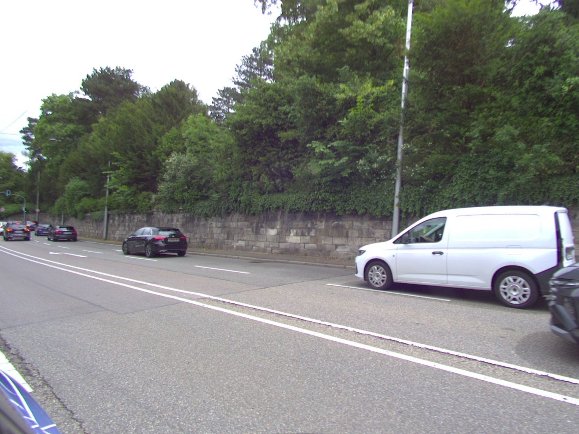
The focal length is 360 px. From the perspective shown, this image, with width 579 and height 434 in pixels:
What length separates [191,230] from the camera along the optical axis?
22.0 m

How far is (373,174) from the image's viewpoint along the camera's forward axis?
12.6m

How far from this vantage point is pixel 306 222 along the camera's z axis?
15.6 meters

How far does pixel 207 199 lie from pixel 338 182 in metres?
9.46

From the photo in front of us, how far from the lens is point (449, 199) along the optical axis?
11011 millimetres

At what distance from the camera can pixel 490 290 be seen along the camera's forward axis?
635 centimetres

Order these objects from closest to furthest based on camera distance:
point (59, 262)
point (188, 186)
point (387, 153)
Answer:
point (387, 153) < point (59, 262) < point (188, 186)

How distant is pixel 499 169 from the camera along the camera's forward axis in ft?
33.1

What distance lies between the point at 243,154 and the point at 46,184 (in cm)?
6047

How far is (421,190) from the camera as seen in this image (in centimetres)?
1173

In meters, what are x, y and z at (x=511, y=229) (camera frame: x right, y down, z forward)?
(3.96, 0.21, 6.26)

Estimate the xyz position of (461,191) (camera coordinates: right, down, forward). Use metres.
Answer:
(5.24, -0.76, 10.74)

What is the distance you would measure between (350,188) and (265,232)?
528 centimetres

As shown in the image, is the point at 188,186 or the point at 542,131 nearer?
the point at 542,131

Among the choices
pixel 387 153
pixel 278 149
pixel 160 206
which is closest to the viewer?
pixel 387 153

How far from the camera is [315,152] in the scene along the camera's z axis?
15.0 m

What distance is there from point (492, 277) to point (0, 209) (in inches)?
3790

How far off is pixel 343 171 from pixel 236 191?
6.77m

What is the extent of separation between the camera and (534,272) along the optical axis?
588 cm

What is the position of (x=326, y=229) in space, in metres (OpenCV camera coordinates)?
(1.51, 0.50, 14.75)

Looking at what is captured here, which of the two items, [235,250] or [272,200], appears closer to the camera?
[272,200]

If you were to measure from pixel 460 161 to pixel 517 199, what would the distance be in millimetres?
3124

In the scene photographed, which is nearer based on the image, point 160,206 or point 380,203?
point 380,203
